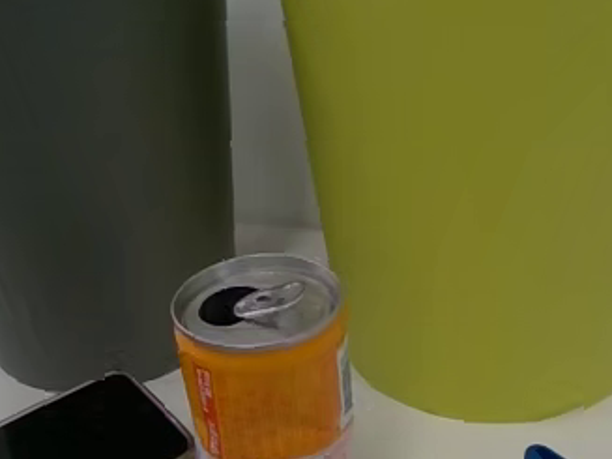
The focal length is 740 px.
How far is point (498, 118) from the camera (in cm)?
26.4
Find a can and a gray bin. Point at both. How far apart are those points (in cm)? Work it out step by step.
Can: at (264, 366), depth ≈ 20.4 cm
Gray bin: at (72, 133), depth ≈ 32.2 cm
Offset across the image ≈ 11.8 cm
Depth offset = 32.2 − 20.4 = 11.8 cm
Total distance = √(offset across the image² + depth offset²) = √(11.8² + 11.8²) = 16.7 cm
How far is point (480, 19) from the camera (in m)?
0.24
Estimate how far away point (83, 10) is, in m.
0.29
